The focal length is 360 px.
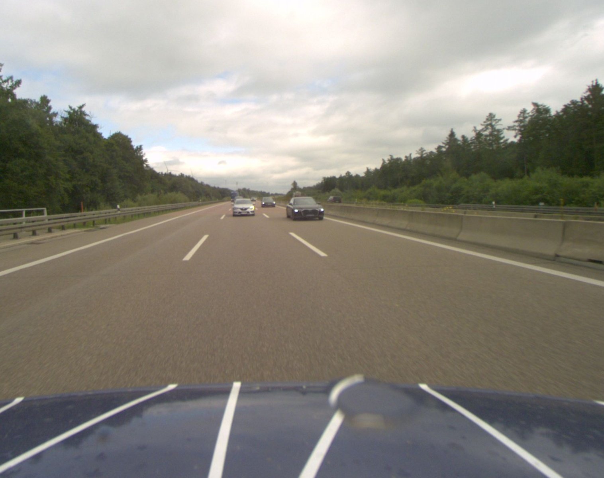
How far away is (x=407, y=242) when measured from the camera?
12.9 m

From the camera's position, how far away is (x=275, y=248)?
1179cm

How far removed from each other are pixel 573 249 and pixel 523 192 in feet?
216

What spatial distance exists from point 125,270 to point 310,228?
36.3 feet

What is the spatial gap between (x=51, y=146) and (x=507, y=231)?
207 feet

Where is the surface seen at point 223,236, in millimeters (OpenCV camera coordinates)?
(-3396, -115, 14916)

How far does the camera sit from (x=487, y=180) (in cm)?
8009

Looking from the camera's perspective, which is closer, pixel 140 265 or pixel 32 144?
pixel 140 265

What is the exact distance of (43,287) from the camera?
655 cm

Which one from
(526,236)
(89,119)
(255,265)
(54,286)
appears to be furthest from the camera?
(89,119)

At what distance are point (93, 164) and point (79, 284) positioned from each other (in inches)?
2706

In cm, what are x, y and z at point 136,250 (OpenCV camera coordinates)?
(-555, 40, 1138)

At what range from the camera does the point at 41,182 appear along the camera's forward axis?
162 feet

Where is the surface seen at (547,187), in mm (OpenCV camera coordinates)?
(36353, -8329, 62533)

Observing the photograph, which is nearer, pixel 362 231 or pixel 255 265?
pixel 255 265

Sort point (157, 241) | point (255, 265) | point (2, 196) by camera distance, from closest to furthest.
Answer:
point (255, 265)
point (157, 241)
point (2, 196)

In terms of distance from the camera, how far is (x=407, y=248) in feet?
38.3

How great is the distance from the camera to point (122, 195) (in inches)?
2812

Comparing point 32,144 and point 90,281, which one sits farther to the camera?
point 32,144

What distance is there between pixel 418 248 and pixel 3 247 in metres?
14.1

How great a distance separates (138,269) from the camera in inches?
328

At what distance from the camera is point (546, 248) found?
9.27 m

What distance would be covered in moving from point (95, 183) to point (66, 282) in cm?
6700
